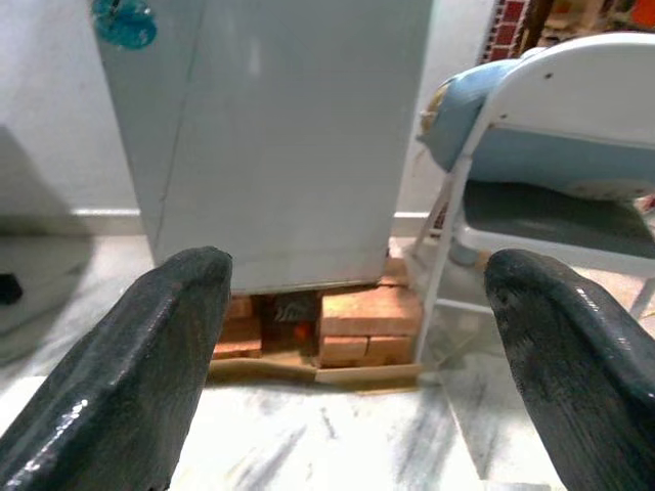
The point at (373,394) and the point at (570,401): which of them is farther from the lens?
point at (373,394)

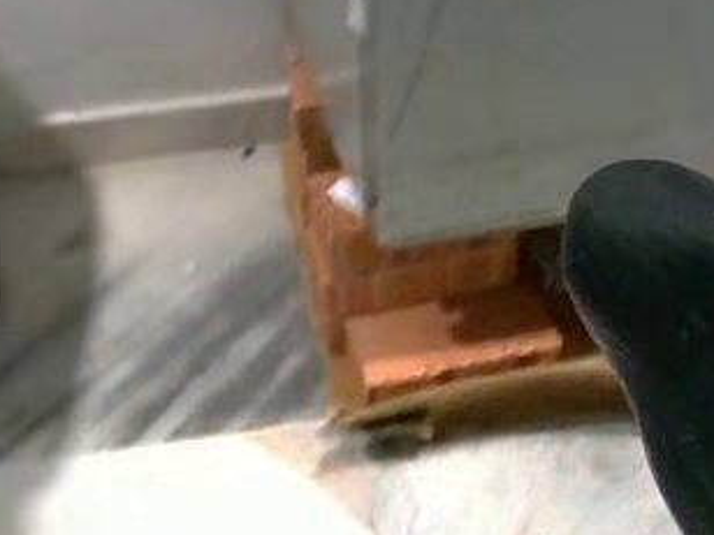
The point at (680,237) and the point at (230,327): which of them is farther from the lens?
point at (230,327)

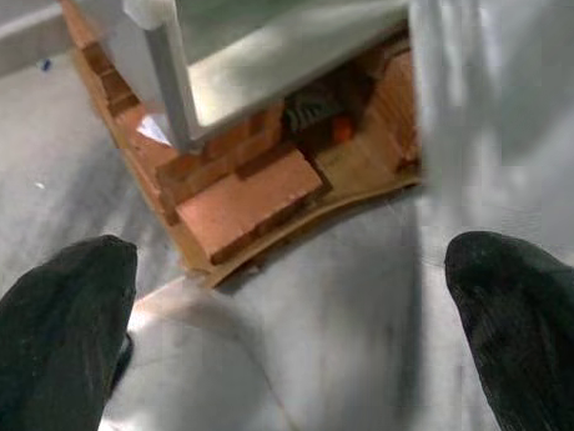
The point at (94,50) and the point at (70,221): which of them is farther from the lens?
point at (70,221)

